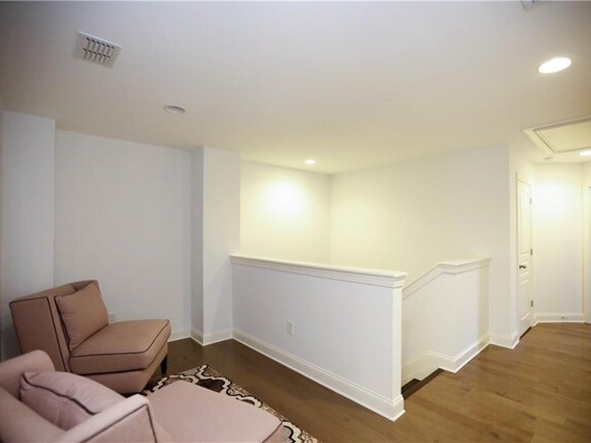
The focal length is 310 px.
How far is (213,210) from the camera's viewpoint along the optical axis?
373cm

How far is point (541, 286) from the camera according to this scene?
14.5 feet

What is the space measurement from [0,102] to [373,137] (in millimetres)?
3143

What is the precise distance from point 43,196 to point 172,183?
1294 mm

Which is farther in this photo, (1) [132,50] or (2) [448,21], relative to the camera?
(1) [132,50]

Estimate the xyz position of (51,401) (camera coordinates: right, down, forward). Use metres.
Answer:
(-0.81, 0.60, 1.04)

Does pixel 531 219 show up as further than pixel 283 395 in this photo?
Yes

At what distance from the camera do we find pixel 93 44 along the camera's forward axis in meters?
1.67

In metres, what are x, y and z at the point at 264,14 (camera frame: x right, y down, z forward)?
(-0.14, -0.95, 1.41)

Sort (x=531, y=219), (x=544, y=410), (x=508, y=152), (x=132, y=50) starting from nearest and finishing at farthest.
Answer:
(x=132, y=50) → (x=544, y=410) → (x=508, y=152) → (x=531, y=219)

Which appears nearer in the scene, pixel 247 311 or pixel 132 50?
pixel 132 50

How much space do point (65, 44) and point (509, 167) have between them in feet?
13.3

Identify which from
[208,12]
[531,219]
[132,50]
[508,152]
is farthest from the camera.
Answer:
[531,219]

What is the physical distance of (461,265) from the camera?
2.98 meters

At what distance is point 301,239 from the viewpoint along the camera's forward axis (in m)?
5.21

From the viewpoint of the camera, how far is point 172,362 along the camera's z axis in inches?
124

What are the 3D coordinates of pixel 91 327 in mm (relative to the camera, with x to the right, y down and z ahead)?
(-1620, 838, 2494)

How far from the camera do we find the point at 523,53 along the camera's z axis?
166 centimetres

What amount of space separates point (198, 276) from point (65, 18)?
9.11 feet

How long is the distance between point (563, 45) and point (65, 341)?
143 inches

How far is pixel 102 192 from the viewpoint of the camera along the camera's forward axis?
11.1ft

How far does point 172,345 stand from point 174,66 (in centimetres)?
303

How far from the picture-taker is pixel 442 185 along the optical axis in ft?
13.1
